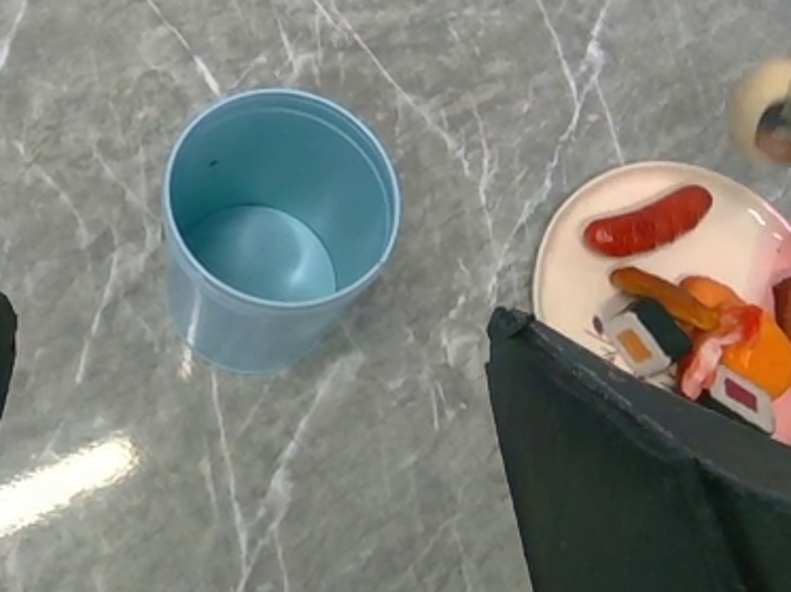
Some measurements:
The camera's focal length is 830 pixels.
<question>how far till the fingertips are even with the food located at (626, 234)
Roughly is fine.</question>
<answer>25 centimeters</answer>
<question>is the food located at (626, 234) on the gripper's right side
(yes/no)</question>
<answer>Yes</answer>
